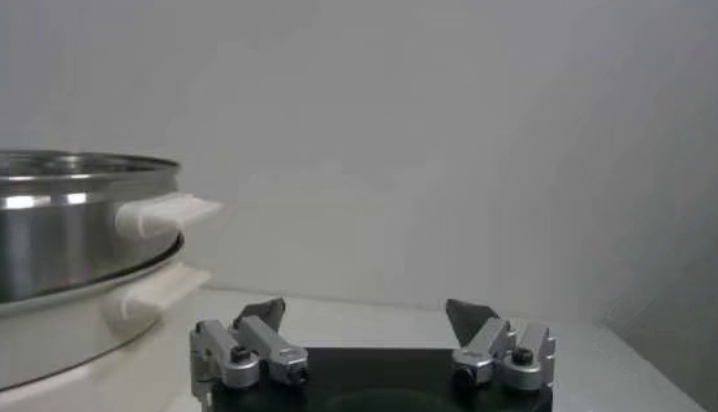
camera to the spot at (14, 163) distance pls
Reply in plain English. About 44.0 centimetres from the camera.
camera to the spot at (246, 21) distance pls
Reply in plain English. About 62.0 centimetres from the camera.
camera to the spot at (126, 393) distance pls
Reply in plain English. About 32.4 centimetres from the camera.
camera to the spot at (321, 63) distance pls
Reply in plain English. About 61.7 centimetres from the camera.
